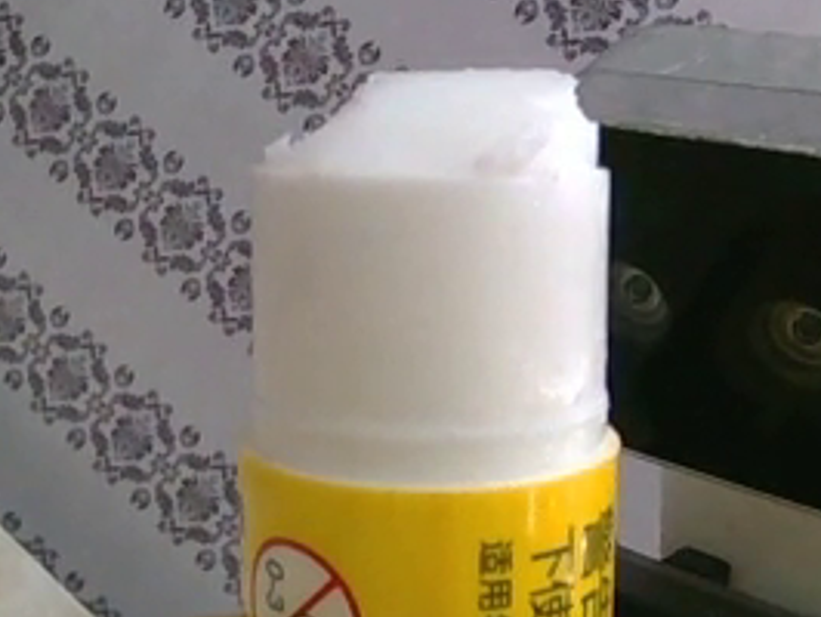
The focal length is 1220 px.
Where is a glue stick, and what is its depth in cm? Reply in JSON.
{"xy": [430, 455], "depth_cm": 7.2}
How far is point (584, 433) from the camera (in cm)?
7.7
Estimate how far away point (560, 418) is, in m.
0.07
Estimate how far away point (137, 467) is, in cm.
80.1
